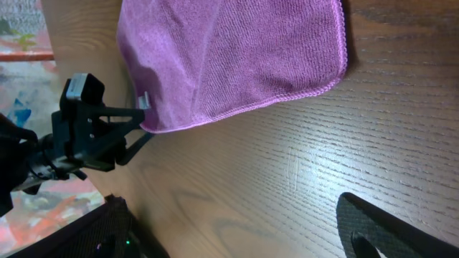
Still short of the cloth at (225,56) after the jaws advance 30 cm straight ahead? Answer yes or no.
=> No.
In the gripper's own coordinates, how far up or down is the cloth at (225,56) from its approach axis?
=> 4.3 cm up.
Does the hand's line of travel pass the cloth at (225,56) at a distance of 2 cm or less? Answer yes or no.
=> No.
